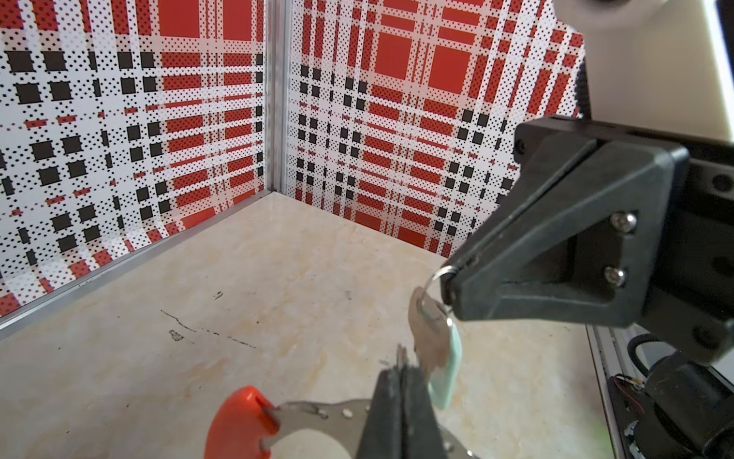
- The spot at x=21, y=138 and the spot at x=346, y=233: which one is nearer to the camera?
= spot at x=21, y=138
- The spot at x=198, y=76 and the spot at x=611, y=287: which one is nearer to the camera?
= spot at x=611, y=287
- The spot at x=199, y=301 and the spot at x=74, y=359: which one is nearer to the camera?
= spot at x=74, y=359
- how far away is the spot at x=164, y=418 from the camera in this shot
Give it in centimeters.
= 37.9
